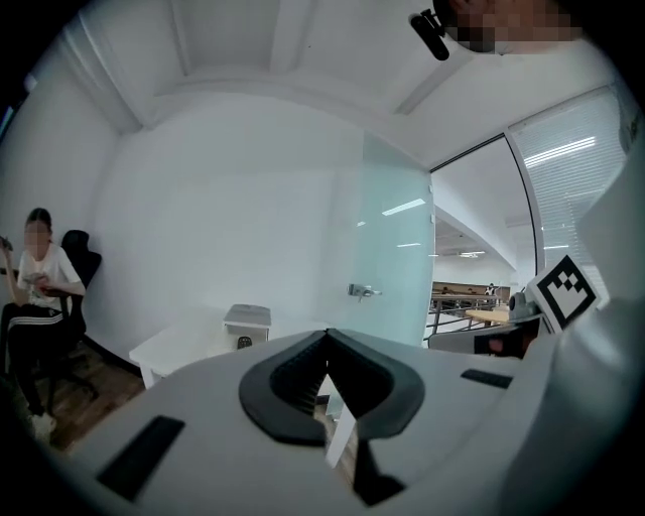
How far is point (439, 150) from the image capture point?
3.903 ft

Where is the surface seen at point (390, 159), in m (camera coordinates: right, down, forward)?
(0.611, -0.892, 1.181)

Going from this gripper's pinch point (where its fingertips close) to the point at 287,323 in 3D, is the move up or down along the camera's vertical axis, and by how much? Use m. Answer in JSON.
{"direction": "down", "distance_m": 0.345}

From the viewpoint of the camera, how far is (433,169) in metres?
1.312

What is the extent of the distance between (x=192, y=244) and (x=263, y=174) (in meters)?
0.632

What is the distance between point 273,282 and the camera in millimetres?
910

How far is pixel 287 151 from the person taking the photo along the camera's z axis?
3.128ft

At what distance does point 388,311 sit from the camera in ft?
3.739

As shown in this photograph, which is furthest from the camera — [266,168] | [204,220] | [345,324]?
[345,324]

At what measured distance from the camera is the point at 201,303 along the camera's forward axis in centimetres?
76.5

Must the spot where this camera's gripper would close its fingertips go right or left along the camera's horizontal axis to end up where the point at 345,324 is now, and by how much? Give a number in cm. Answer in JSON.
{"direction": "right", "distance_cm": 14.9}

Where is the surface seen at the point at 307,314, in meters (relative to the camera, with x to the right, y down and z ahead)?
(-0.102, 0.381, 0.968)

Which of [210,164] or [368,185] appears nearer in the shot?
[210,164]

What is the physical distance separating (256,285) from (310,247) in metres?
0.420

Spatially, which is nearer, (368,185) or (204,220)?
(204,220)

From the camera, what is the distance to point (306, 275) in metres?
0.976

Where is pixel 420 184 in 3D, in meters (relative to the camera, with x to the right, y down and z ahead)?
(0.961, -0.718, 1.271)

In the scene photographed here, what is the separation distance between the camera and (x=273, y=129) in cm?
92.3

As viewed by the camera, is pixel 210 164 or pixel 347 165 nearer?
pixel 210 164

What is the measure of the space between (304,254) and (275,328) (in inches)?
18.82

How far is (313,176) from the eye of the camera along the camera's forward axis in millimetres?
1008

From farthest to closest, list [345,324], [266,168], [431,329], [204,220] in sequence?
[431,329] > [345,324] > [266,168] > [204,220]

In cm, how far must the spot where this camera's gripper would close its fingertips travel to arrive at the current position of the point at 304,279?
87.5

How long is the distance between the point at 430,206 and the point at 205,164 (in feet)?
6.384

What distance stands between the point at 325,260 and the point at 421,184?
1245 mm

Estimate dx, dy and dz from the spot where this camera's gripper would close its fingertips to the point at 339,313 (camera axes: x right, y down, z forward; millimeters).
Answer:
(103, 345, 922)
